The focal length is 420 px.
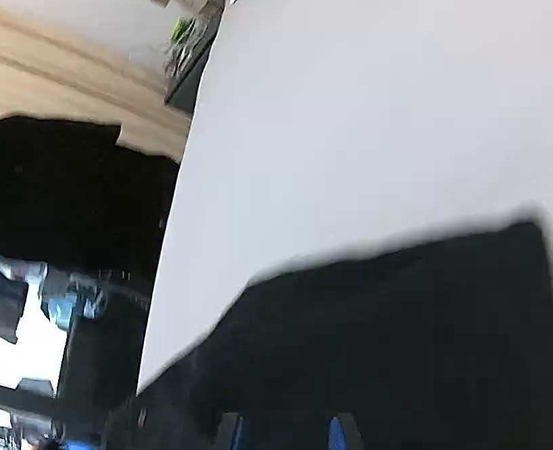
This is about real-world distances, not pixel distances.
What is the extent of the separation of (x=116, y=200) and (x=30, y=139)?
33.4cm

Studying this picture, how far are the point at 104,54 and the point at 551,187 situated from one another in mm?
1861

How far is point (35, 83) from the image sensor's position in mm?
1348

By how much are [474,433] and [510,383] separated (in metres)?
0.023

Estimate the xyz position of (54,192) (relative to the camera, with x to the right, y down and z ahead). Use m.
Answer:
(-0.632, -0.120, 1.091)

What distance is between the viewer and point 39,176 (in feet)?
3.520

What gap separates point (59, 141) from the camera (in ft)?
3.647

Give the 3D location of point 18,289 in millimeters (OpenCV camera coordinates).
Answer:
(-1356, 274, 1894)

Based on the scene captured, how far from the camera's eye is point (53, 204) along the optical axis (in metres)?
1.090

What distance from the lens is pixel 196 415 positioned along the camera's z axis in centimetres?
27.2

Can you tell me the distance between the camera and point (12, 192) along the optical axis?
1036 mm

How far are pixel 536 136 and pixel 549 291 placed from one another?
77mm

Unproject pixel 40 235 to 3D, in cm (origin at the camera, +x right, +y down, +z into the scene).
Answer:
(-67.8, 0.0, 108.4)

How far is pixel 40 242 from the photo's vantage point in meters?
1.088

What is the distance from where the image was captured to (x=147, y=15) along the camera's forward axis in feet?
5.372

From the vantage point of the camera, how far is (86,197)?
1138 millimetres

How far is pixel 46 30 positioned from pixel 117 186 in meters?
0.947
